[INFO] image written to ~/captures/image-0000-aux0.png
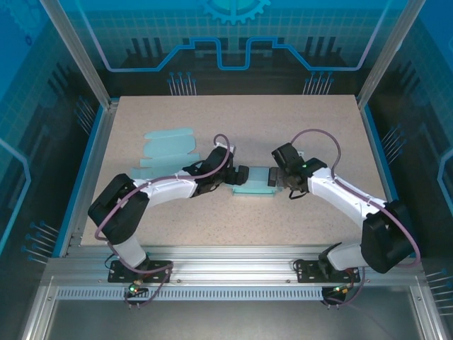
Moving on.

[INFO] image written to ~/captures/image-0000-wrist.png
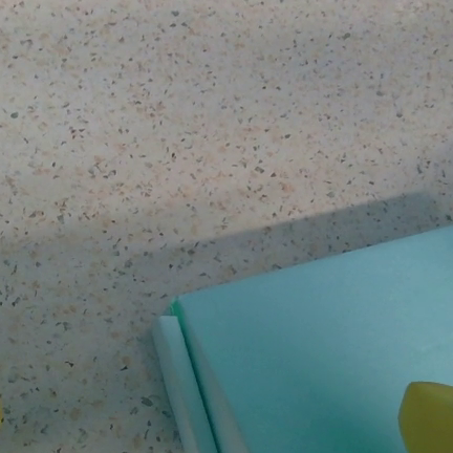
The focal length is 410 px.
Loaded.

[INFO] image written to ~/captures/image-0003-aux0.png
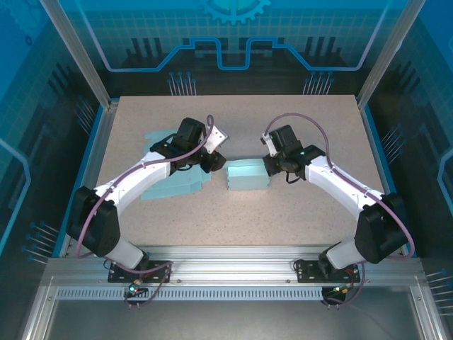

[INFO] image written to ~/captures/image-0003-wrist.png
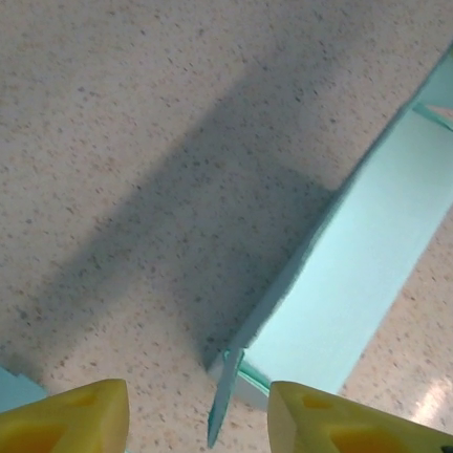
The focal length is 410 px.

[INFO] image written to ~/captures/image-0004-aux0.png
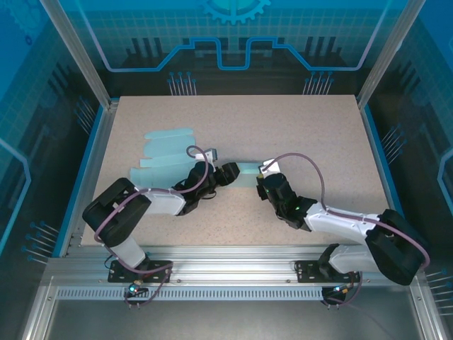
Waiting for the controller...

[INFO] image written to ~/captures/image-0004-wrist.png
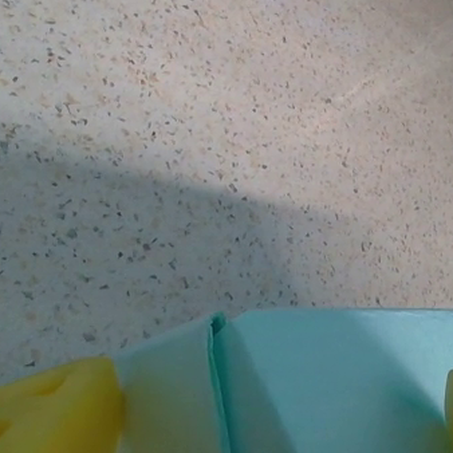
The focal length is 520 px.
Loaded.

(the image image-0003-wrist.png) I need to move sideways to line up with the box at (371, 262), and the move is 71 millimetres to the right.
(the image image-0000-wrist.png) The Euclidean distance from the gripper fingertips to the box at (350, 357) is 61 millimetres.
